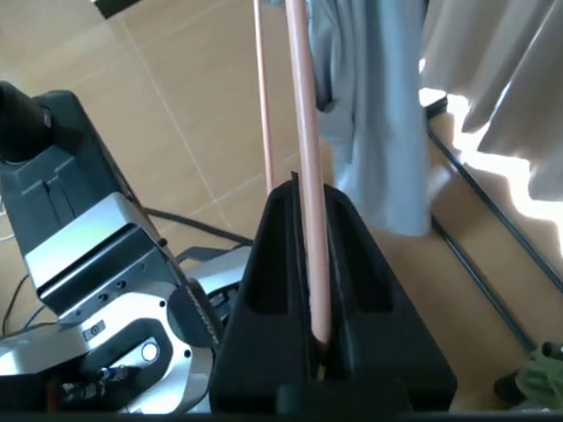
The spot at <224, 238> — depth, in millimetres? 1164 mm
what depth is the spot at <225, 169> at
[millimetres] 1253 mm
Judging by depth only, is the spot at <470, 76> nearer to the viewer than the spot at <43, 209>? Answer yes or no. no
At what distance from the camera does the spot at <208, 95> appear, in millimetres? 1365 mm
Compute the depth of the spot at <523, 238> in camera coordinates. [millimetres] 998 mm
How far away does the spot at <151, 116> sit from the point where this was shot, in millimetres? 1388 mm
